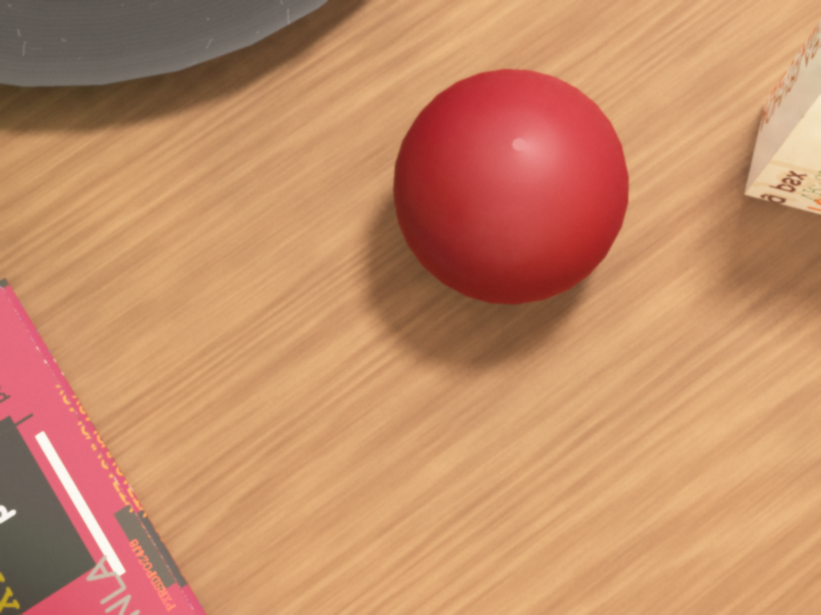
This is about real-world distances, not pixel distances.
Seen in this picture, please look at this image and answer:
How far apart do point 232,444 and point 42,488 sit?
4.7cm

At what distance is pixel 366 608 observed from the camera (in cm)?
30.5

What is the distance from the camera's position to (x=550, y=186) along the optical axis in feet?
0.899

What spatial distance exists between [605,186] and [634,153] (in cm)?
5.6

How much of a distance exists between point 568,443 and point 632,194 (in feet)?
0.227

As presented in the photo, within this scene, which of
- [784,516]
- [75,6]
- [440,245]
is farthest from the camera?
[75,6]

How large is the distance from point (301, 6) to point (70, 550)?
0.487 ft

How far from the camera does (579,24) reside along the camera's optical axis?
0.343 m

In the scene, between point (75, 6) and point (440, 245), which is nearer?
point (440, 245)

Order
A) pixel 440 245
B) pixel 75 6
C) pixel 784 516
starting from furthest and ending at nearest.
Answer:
pixel 75 6 > pixel 784 516 > pixel 440 245

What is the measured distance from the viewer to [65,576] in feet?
0.959

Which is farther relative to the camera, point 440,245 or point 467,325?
point 467,325

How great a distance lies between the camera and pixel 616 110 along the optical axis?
0.337m

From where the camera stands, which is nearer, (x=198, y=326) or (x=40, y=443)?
(x=40, y=443)

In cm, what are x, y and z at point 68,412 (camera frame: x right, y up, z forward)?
(-8.3, -2.5, 30.2)

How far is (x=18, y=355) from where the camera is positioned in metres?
0.305

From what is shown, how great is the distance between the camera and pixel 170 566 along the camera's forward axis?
12.10 inches

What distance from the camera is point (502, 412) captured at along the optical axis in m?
0.317

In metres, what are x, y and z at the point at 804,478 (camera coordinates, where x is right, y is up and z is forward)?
(0.099, -0.043, 0.312)

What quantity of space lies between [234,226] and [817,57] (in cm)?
15.1

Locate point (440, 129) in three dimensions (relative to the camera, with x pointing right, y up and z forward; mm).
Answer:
(7, 40, 282)

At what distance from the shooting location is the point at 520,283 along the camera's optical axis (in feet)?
0.936

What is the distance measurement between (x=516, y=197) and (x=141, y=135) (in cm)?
11.7
